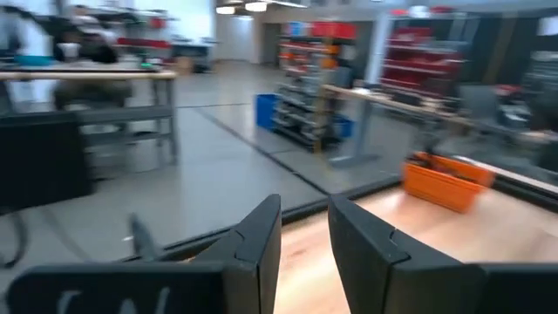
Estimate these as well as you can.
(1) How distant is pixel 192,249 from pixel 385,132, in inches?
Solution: approx. 169.5 in
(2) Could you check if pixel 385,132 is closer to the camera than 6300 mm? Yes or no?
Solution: yes
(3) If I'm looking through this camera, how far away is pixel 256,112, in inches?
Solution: approx. 166.2 in
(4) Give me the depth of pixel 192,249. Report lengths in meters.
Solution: approx. 0.401 m
